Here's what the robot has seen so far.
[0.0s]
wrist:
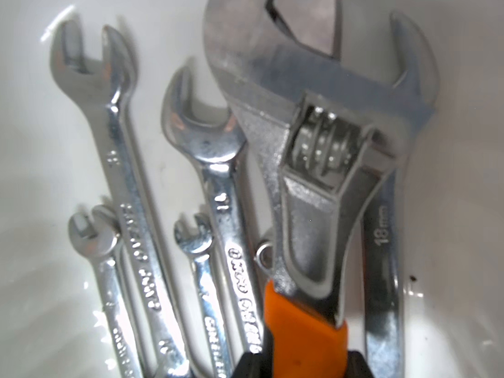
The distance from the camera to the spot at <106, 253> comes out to 5 inches.
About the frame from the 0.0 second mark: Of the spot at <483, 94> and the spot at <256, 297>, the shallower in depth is the spot at <483, 94>.
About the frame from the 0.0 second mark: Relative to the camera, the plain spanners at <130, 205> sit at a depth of 5 inches.
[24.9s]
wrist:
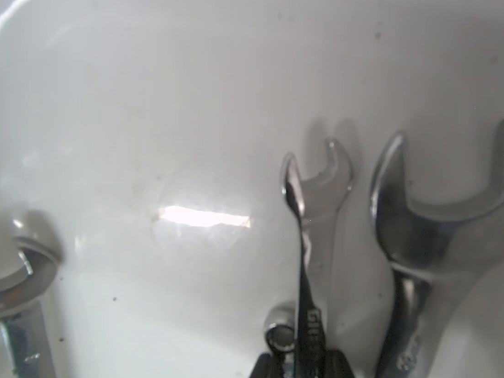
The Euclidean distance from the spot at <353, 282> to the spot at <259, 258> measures 1 inch.
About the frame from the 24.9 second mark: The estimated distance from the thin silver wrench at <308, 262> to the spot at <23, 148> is 3 inches.
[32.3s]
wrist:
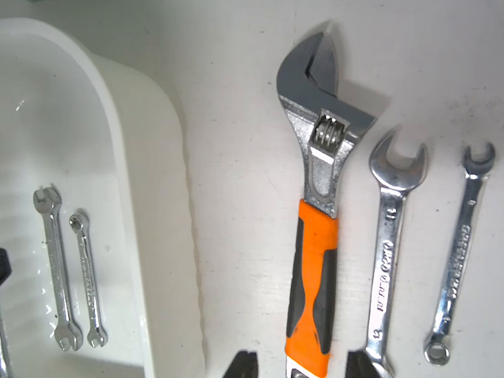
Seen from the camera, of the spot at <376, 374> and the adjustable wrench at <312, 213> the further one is the adjustable wrench at <312, 213>.
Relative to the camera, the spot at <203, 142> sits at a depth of 8 inches.
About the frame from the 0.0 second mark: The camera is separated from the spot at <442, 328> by 4 inches.
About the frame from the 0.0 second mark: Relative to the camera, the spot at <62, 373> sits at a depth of 5 inches.
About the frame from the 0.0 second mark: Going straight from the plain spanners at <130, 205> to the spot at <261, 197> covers 2 inches.
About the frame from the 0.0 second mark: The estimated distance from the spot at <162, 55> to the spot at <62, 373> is 5 inches.
